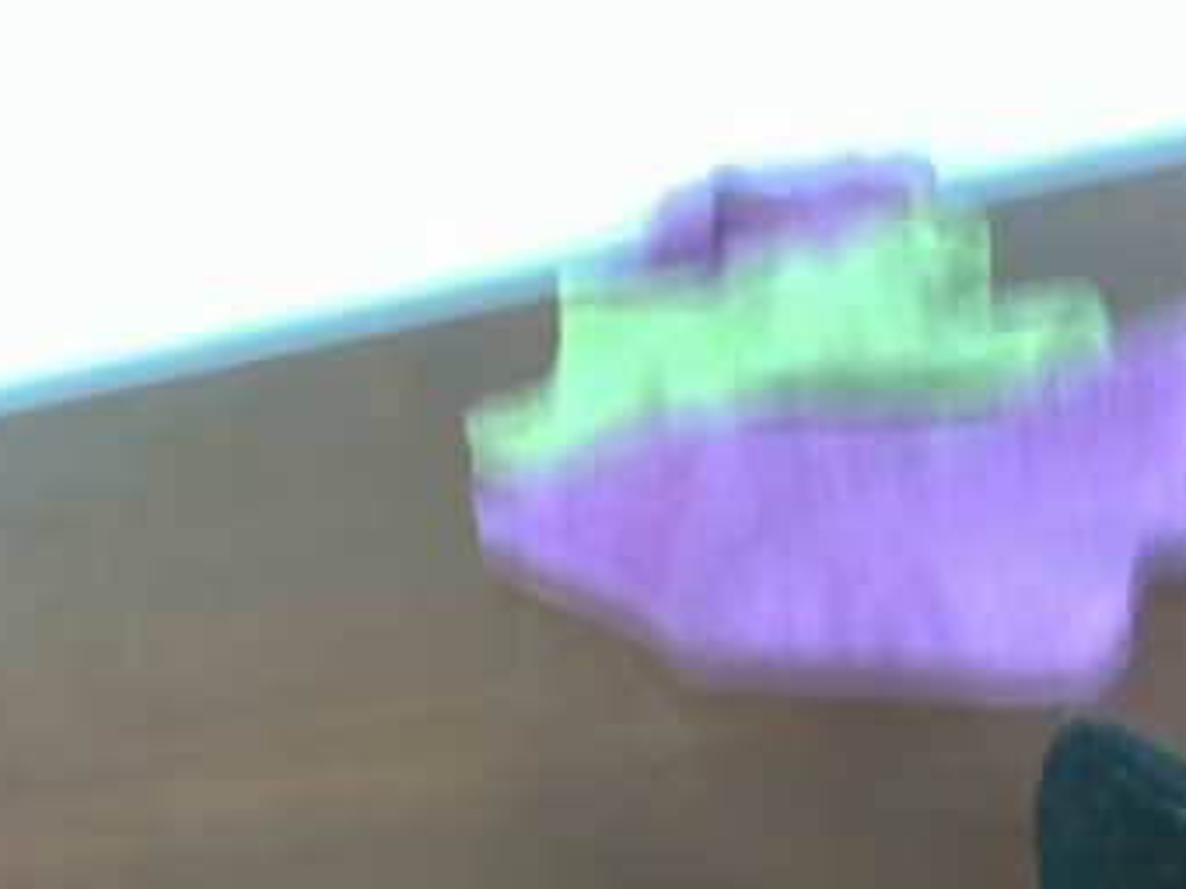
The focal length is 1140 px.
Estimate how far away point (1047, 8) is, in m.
0.57
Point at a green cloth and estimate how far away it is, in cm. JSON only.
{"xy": [858, 316], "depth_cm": 44.9}
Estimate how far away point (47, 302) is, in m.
0.63
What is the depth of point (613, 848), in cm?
33.1
